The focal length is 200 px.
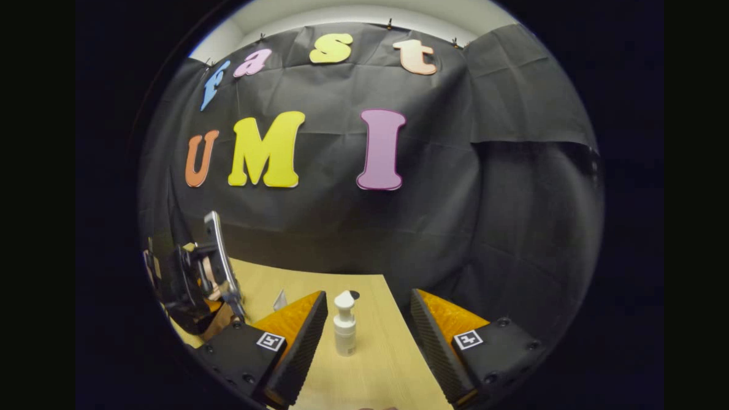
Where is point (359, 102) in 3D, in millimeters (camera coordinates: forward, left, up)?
(702, 20, 463)

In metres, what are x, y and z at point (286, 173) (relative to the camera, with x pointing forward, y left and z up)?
(0.726, 0.299, 0.144)

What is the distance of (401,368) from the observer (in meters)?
0.313

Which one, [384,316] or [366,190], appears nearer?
[384,316]

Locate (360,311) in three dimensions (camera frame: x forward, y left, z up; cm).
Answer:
(55.4, 1.2, -37.9)

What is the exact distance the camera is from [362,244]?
77.6 centimetres

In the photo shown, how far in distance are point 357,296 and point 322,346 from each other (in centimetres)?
27.6

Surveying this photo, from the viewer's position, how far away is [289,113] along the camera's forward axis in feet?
2.268

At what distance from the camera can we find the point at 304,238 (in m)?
0.760

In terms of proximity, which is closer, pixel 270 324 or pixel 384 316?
pixel 270 324

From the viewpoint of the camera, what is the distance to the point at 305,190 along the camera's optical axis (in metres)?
0.733

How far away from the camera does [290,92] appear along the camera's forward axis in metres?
0.678

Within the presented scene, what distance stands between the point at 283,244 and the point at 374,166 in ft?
1.633

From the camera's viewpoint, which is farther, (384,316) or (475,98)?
(475,98)

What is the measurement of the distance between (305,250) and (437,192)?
59.6cm

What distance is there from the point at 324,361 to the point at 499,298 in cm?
68.9

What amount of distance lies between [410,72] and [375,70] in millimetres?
154

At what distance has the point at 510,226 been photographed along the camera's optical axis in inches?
24.31

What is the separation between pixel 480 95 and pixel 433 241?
0.810 m

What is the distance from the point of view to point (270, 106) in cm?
68.1

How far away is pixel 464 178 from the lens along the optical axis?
781 millimetres

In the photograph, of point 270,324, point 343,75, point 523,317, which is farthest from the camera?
point 343,75

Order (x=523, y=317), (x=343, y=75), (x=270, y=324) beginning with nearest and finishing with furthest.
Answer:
1. (x=270, y=324)
2. (x=523, y=317)
3. (x=343, y=75)
